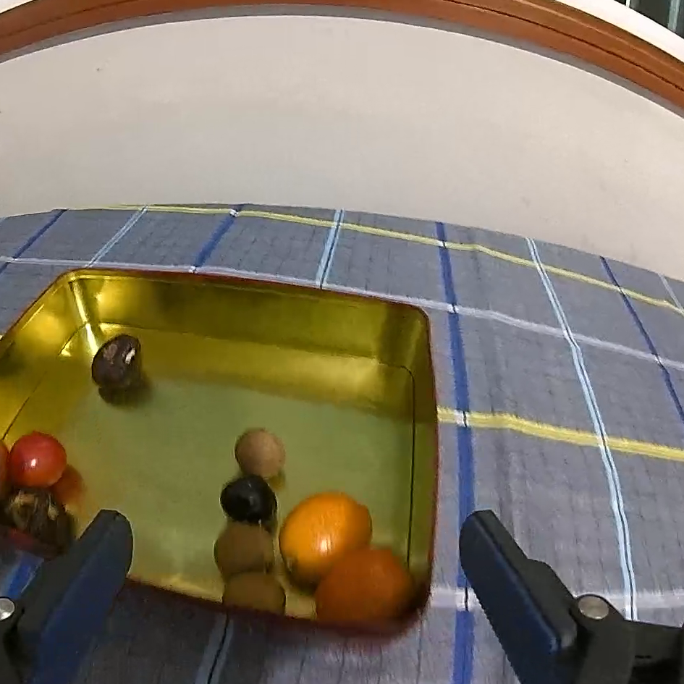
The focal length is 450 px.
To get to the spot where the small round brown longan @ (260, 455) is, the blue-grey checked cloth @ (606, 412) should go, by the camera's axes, 234mm left, 15mm down and 49mm back.
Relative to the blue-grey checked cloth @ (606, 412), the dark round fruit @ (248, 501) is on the left in the image.
